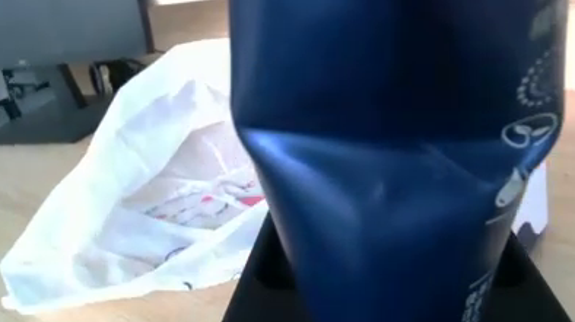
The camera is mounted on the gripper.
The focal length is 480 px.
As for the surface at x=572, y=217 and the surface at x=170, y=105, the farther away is the surface at x=170, y=105.
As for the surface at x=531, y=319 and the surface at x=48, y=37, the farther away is the surface at x=48, y=37.
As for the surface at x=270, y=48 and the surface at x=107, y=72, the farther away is the surface at x=107, y=72.
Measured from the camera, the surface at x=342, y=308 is 0.062 m away.
